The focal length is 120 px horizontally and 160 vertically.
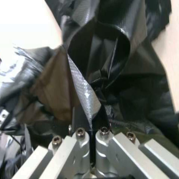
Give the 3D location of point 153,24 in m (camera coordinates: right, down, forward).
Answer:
(0.188, -0.144, 0.375)

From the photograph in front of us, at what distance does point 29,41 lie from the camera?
51.7 centimetres

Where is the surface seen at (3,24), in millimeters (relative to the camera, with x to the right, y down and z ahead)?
(-372, -213, 489)

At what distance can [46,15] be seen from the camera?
1.465 feet

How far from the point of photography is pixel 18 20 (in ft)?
1.549

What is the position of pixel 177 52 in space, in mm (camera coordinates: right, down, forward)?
(323, -101, 473)

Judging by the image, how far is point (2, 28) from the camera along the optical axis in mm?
500

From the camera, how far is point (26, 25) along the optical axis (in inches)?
18.85

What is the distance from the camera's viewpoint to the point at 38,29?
1.584ft

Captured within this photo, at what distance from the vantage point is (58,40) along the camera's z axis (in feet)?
1.633

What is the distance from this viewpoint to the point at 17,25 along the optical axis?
1.581 feet

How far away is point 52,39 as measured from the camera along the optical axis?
49.9 cm
